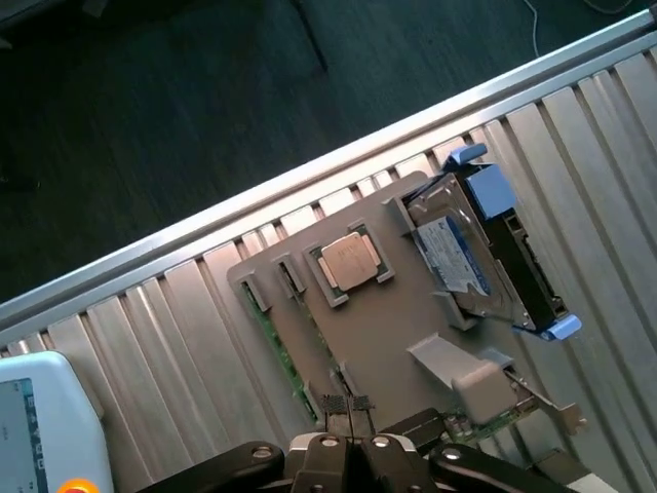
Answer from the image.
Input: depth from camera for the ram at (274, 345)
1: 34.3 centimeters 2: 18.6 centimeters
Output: 1
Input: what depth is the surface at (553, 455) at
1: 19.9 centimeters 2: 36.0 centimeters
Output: 2
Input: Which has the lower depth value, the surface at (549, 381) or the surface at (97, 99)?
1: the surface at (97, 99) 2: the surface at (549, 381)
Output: 2
